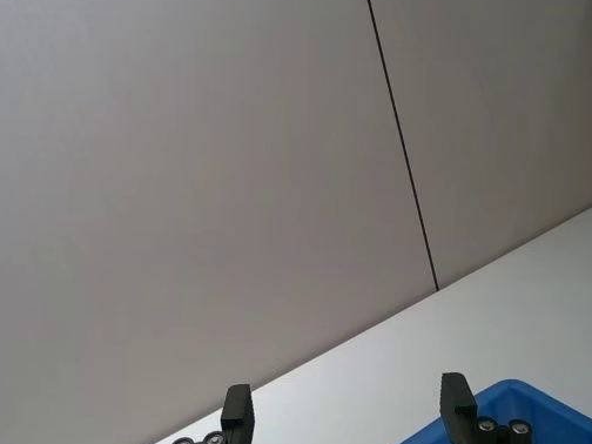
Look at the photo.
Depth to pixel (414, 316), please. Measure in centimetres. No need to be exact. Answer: 60 cm
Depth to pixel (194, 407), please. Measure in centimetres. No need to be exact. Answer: 53 cm
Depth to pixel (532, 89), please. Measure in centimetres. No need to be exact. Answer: 68 cm
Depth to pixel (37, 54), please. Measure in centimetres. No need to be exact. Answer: 44 cm
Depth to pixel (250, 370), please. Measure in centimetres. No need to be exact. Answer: 56 cm
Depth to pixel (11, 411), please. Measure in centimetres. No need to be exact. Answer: 46 cm
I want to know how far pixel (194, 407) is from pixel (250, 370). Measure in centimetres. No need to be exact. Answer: 8 cm
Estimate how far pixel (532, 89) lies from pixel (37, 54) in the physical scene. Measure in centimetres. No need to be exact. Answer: 64 cm
